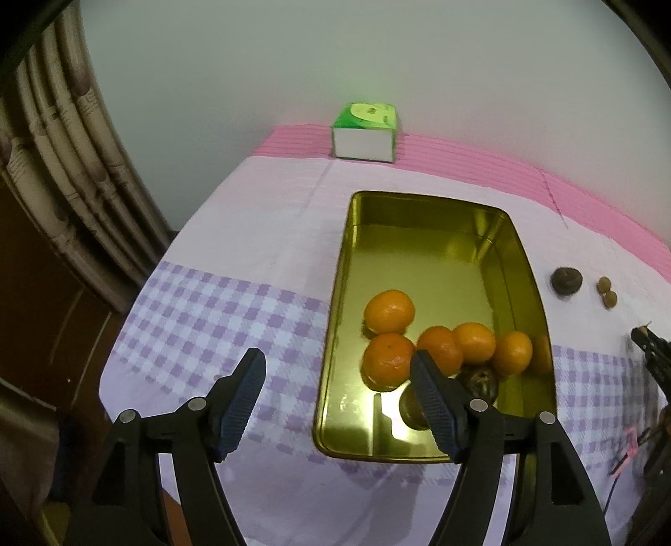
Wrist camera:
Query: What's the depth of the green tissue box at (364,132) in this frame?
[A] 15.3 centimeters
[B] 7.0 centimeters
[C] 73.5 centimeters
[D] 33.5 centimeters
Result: D
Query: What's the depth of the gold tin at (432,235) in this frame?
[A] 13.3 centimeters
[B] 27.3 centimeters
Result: B
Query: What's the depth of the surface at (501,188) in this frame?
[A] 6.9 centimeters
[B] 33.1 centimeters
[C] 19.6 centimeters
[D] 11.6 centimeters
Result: B
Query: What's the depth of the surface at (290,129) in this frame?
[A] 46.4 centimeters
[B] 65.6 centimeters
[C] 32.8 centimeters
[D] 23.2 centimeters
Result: A
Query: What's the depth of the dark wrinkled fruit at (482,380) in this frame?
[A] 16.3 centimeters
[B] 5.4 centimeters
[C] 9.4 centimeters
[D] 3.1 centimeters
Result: A
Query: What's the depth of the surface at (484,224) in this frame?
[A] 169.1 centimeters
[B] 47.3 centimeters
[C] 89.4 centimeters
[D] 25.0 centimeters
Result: D
